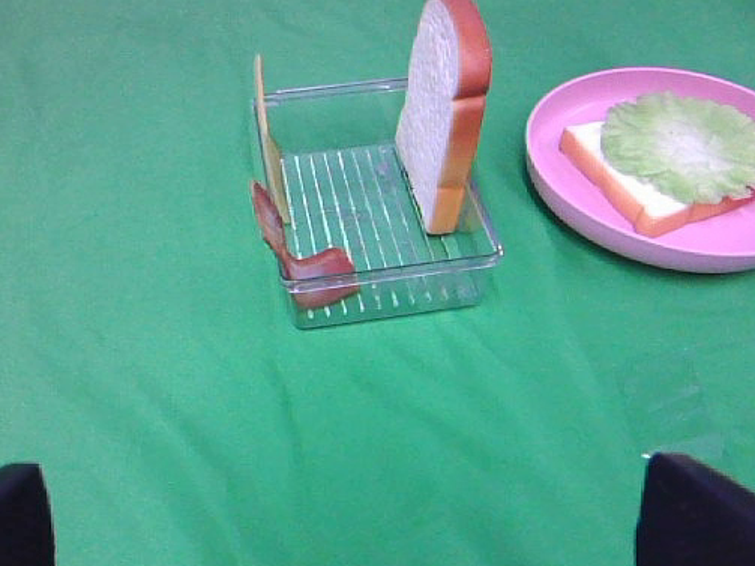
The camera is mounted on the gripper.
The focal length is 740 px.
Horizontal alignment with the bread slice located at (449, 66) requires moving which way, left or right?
right
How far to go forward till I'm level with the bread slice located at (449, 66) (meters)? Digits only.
0.364
